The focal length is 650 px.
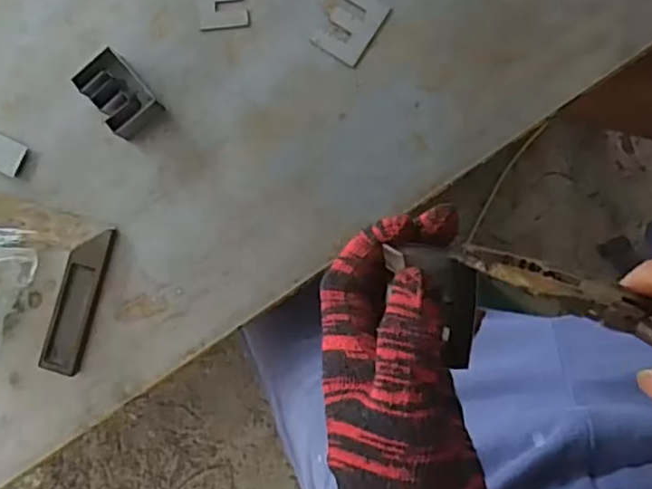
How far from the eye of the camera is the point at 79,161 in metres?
0.49

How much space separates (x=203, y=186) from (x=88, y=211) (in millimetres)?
89

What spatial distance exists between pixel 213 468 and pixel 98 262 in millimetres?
856

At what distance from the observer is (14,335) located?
0.49 metres

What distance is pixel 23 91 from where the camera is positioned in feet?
1.60

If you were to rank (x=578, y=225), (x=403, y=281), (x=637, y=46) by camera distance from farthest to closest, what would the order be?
1. (x=578, y=225)
2. (x=637, y=46)
3. (x=403, y=281)

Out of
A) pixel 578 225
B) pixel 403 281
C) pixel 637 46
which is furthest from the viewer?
pixel 578 225

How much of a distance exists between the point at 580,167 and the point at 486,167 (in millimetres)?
172

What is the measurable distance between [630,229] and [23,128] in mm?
1070

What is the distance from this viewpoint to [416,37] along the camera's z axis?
1.552 feet

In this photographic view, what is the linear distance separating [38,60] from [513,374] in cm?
41.8

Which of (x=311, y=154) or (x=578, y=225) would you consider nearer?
(x=311, y=154)

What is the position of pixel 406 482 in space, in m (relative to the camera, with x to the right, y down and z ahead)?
(0.031, 0.092, 0.260)

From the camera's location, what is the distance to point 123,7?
0.49 metres

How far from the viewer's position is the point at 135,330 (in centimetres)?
48.4

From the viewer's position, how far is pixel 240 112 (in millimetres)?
483

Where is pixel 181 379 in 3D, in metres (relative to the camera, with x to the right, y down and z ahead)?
(-0.272, 0.254, 1.240)

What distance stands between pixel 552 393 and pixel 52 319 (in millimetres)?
356

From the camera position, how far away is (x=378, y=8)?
18.69 inches

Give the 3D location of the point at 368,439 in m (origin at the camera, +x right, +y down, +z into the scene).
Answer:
(0.017, 0.078, 0.269)

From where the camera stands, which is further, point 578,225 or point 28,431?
point 578,225

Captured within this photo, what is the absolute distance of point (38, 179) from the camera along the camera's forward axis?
48.8cm
